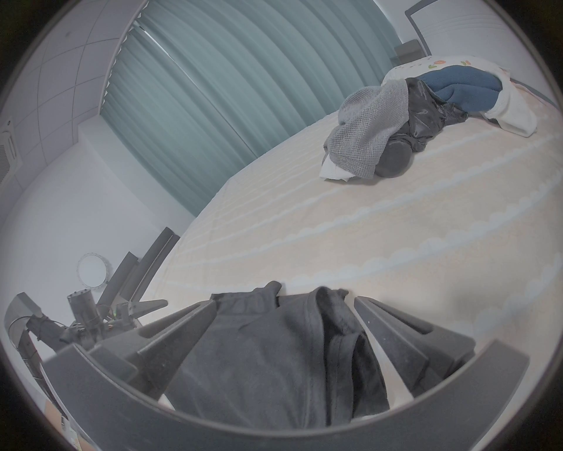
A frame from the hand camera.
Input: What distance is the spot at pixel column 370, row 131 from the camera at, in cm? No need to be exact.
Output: Around 17 centimetres.
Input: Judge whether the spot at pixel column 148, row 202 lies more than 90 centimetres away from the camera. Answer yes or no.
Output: Yes.
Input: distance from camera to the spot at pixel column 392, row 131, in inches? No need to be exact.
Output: Around 7 inches.
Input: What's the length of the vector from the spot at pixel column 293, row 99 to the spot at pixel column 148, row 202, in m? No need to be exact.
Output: Around 2.33 metres.
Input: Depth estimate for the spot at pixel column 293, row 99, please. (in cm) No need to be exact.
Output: Around 105 centimetres.
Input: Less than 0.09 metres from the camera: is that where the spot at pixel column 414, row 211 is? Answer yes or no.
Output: No.
